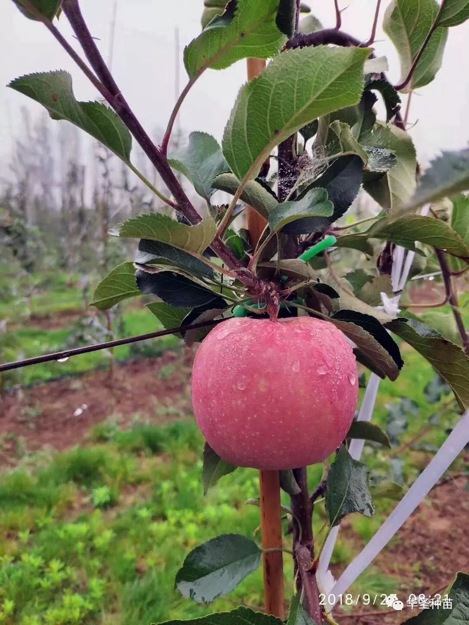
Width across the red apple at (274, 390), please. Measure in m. About 0.084 m.
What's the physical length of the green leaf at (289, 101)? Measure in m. Approximately 0.076 m.
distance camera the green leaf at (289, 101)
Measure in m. Somewhere near 0.290 m.
